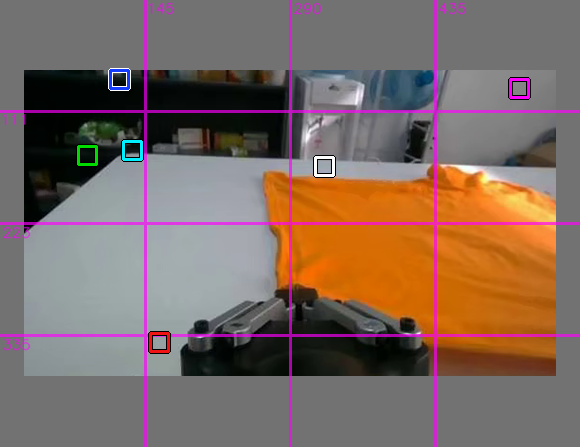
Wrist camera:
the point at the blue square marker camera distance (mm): 1488
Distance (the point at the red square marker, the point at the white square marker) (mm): 507
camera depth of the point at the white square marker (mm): 678
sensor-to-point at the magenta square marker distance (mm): 1954
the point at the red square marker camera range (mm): 264
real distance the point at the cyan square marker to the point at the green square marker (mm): 213
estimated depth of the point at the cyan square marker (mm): 1635
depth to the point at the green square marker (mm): 1550
